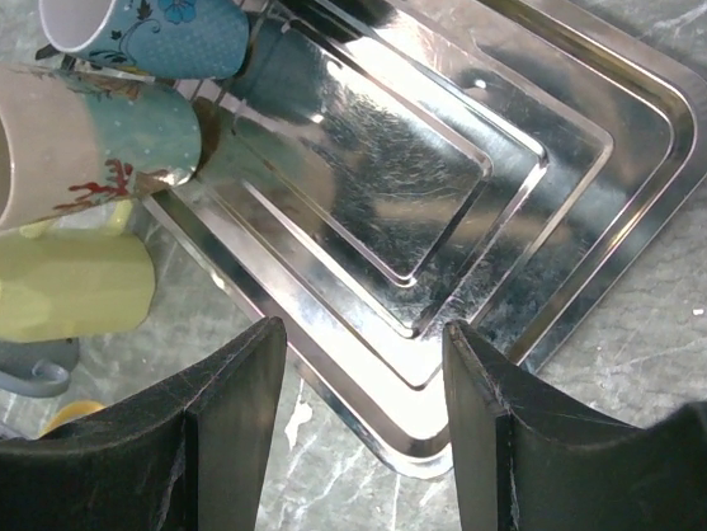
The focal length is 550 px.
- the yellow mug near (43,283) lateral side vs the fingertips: left
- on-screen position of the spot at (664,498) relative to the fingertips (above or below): below
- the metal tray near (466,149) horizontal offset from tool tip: 51 millimeters right
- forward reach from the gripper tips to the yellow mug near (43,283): 135 millimeters
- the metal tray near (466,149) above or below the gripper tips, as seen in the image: above
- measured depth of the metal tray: 308 millimeters
